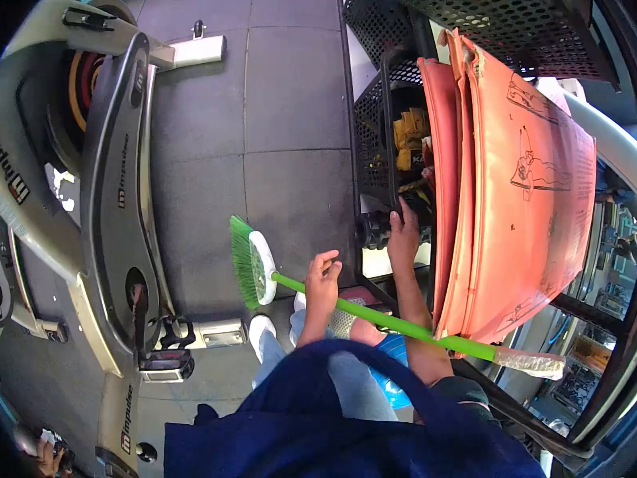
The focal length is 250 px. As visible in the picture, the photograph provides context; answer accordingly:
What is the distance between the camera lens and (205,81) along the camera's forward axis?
637mm

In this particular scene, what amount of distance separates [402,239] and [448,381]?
271mm

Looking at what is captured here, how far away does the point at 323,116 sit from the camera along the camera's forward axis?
768mm

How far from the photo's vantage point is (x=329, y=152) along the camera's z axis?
2.648 ft

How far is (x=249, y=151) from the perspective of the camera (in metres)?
0.737

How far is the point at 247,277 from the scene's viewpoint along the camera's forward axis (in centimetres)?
80.0

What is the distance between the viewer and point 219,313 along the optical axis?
79.9 centimetres

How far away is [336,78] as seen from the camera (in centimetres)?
73.3

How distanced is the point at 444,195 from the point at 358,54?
70.9 centimetres

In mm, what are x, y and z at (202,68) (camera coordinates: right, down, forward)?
(-405, -576, 615)

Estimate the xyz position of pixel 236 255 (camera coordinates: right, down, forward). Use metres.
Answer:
(-0.269, 0.054, 0.772)

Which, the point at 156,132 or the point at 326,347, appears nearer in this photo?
the point at 326,347

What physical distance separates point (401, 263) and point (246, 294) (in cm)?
55.3

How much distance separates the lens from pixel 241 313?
0.823 metres

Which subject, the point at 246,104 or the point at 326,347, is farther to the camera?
the point at 246,104

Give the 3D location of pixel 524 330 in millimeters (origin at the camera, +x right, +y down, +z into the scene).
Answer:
(1248, 565, 1020)

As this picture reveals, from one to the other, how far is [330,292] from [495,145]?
0.334 meters

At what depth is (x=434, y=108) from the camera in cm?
26.4

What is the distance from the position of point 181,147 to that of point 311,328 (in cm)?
69.7

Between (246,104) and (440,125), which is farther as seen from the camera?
(246,104)

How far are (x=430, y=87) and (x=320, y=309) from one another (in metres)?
0.379
